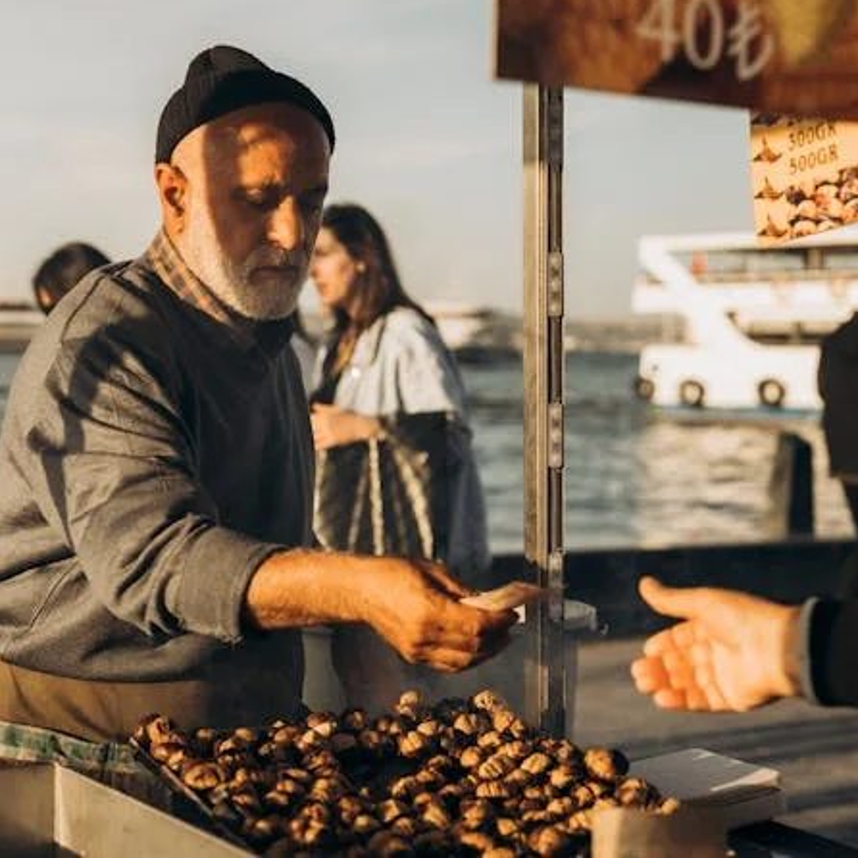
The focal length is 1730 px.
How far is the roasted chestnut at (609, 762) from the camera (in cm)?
224.8
